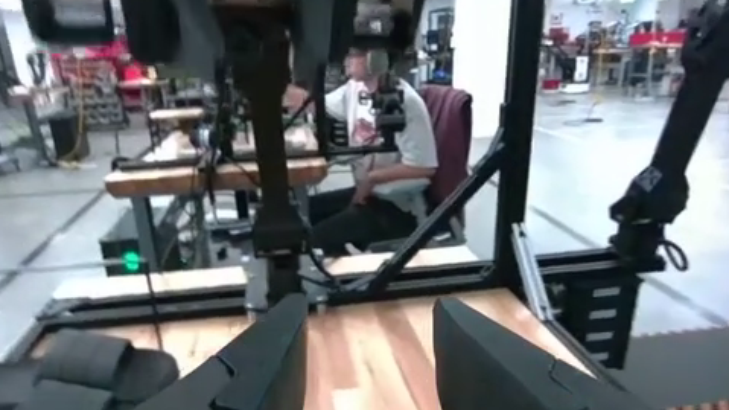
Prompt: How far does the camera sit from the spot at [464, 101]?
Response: about 2.21 m

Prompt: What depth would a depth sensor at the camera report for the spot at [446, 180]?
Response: about 2.20 m

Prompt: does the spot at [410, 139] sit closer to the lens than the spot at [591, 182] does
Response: yes

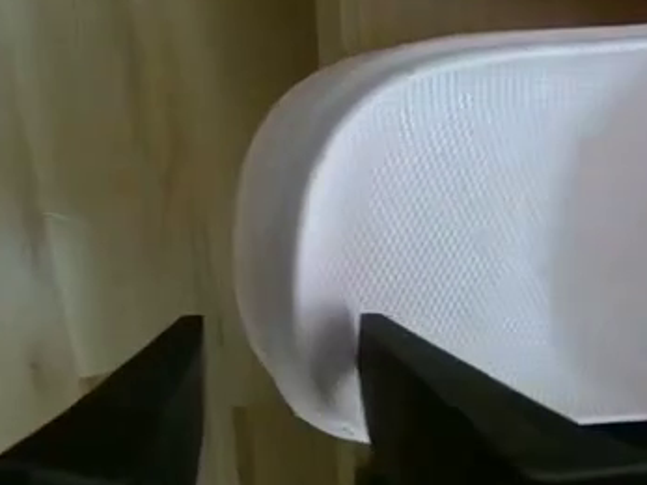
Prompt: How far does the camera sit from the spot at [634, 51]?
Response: about 0.12 m

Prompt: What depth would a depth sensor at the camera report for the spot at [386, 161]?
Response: about 0.11 m

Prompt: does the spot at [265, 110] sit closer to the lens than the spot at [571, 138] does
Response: no

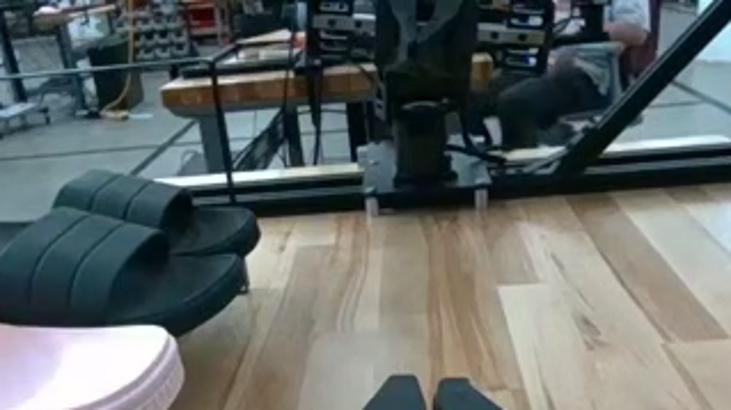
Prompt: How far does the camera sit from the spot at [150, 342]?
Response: about 0.37 m

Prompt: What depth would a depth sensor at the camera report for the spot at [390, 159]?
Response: about 0.83 m

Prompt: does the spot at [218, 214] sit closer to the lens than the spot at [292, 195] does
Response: yes

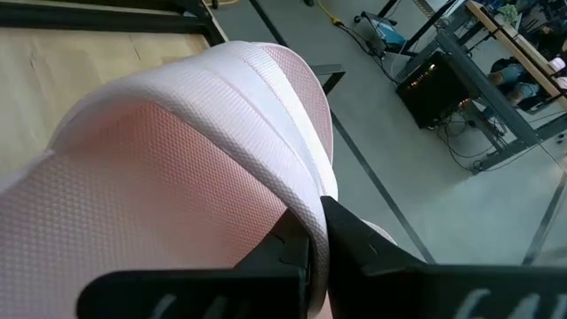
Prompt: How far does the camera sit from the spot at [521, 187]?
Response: about 2.88 m

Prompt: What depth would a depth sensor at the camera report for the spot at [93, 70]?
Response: about 0.37 m

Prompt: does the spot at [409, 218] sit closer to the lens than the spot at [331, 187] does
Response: no

